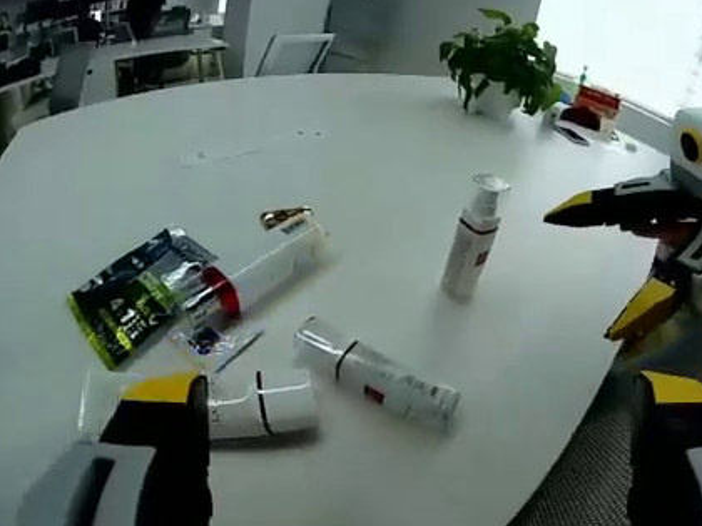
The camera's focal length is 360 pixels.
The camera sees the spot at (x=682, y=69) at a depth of 46.5 in.
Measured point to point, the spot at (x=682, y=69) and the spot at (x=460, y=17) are 70.3 in apart.
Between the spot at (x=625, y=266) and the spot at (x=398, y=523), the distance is 18.0 in.
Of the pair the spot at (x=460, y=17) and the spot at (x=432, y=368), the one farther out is the spot at (x=460, y=17).
